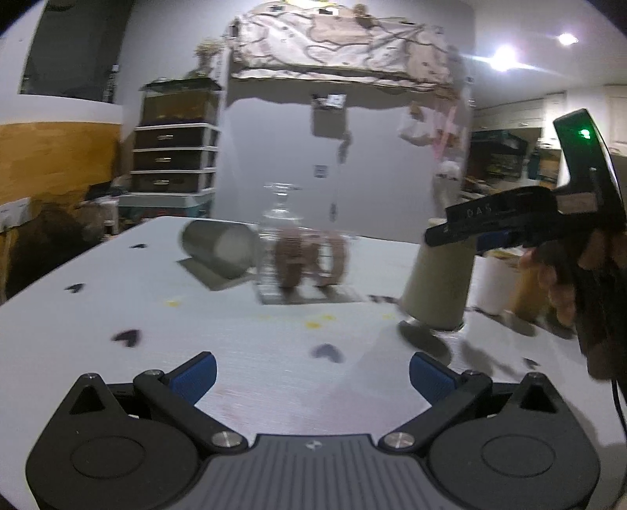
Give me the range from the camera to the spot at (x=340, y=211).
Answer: Roughly 129.3 centimeters.
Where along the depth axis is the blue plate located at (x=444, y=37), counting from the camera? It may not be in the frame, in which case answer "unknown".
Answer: unknown
